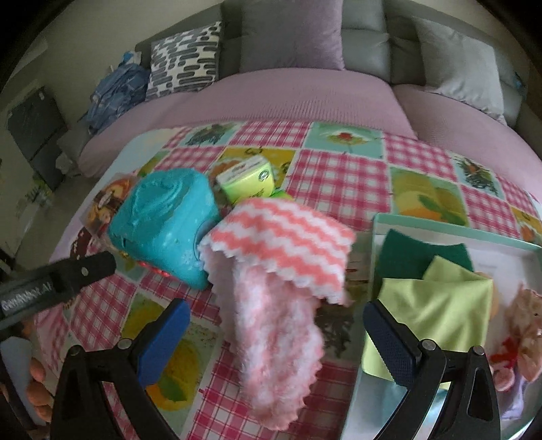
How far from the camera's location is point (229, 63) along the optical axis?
0.70 metres

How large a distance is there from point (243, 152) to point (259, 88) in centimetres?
35.5

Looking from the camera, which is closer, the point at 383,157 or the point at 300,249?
the point at 300,249

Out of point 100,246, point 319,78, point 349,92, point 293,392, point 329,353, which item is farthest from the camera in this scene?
point 319,78

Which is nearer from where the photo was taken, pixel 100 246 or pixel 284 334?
pixel 284 334

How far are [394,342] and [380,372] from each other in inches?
2.55

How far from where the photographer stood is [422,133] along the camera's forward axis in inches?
13.19

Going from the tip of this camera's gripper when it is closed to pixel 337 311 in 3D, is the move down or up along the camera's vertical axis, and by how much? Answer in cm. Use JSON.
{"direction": "down", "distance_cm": 2.3}

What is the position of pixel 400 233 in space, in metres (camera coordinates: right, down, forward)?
(0.105, -0.004, 0.151)

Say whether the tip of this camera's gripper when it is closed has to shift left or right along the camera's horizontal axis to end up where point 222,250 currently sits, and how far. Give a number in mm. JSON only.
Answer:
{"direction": "left", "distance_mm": 38}

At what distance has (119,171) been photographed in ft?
1.17

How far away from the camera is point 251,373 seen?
117mm

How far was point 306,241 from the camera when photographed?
14.2 centimetres

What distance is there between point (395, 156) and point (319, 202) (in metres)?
0.15

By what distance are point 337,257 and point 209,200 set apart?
0.350 feet

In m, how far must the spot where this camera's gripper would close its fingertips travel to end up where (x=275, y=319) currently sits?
0.02

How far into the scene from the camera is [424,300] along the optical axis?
0.11 metres

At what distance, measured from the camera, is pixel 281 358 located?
0.393 ft

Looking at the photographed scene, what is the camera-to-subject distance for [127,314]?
0.594 feet

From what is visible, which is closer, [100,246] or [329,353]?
[329,353]

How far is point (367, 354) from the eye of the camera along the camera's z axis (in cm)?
11.1

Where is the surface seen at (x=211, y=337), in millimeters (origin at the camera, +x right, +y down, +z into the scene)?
(-55, 86, 162)

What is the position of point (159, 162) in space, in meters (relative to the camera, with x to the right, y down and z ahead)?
(-0.217, -0.144, 0.330)

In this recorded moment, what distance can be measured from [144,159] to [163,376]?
403 mm

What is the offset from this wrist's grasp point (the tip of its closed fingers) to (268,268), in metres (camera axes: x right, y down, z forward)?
(-0.005, -0.018, 0.000)

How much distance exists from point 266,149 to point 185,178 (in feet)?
0.58

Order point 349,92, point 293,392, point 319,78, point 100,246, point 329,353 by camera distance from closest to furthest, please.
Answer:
point 293,392, point 329,353, point 100,246, point 349,92, point 319,78
